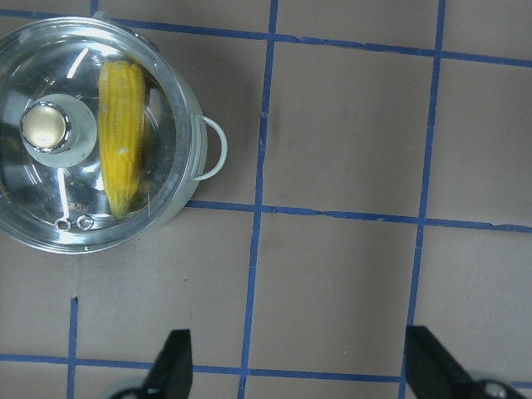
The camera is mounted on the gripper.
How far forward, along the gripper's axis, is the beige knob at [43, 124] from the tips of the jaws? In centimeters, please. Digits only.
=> 19.0
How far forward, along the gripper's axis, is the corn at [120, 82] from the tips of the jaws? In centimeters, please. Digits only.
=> 29.0
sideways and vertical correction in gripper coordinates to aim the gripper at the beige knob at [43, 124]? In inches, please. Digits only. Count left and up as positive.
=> (8.3, 4.2)
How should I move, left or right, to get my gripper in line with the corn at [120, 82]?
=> left
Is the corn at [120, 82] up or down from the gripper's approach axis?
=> up
